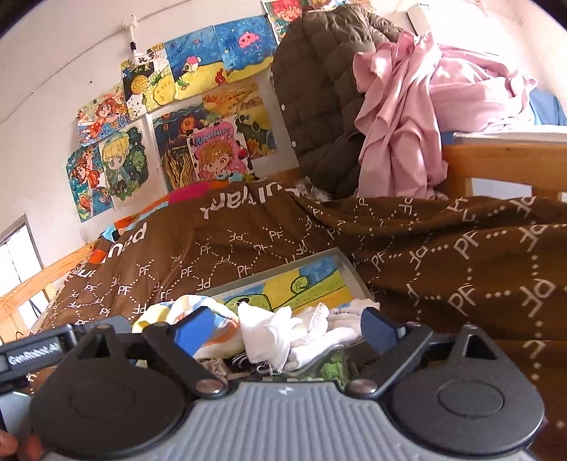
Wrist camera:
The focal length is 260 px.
Under 40 cm from the camera, the surface at (202,247)? nope
What's the depth of the surface at (170,117) in this frame? 101.9 cm
At what distance from the camera does the surface at (495,337) appear? 15.7 cm
the depth at the surface at (255,249)? 57.1 cm
How far away does the surface at (103,226) sit from the point where this was shot? 110.2 cm
What's the z-distance of the surface at (154,209) from the camera? 77.9 cm
